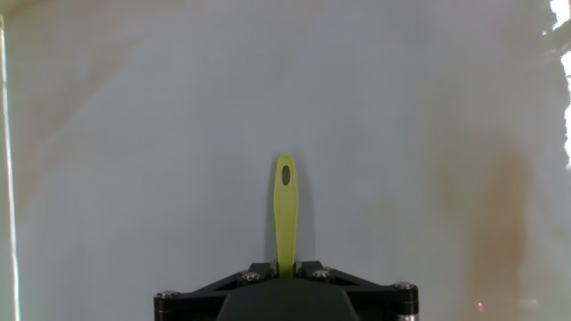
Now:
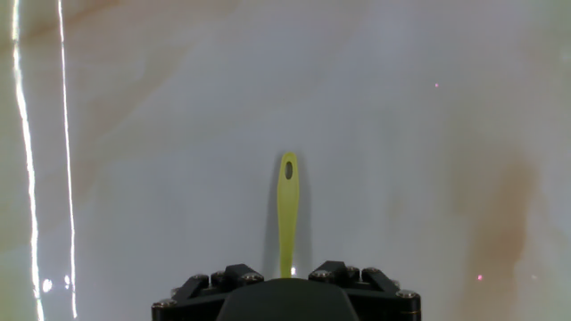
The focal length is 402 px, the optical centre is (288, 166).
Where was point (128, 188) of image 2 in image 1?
[76, 196]
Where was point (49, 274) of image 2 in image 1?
out of view
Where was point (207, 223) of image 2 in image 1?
[167, 231]
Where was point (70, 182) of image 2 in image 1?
[10, 192]
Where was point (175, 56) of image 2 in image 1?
[126, 47]
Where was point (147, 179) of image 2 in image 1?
[97, 184]
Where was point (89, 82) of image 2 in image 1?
[31, 79]
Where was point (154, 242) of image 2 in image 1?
[107, 257]
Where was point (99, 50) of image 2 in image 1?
[42, 44]
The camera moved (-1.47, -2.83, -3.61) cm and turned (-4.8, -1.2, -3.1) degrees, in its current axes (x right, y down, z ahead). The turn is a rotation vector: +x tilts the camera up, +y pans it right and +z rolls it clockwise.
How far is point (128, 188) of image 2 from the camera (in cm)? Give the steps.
In image 1: (76, 196)
Lens distortion: small
Corrected for the turn = (76, 196) rotated by (4.8, 1.2, 3.1) degrees = (87, 151)
Disparity in x = 87 - 128 = -41 px
Pixels from centre = 87 - 288 = -201 px
Depth = (focal length * move right - pixels from centre * move ahead) / disparity = (402 * (-1.47) - (-201) * (-3.61)) / (-41) = (-590.94 - 725.61) / (-41) = -1316.55 / (-41) = 32.1 cm
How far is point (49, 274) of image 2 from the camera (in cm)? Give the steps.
In image 1: out of view, so can't triangulate
Depth ≈ 31.9 cm
